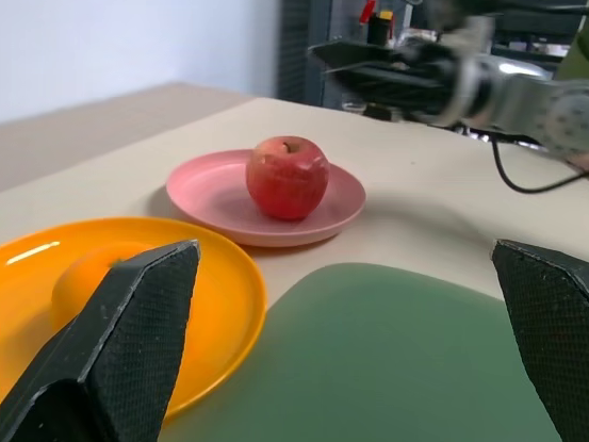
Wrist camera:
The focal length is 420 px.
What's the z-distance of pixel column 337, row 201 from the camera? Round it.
43 centimetres

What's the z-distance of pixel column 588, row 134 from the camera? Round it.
31 centimetres

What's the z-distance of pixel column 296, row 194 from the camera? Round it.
38 centimetres

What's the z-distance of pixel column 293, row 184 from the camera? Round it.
37 centimetres

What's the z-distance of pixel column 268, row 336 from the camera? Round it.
27 centimetres

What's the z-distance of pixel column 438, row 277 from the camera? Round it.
34 centimetres

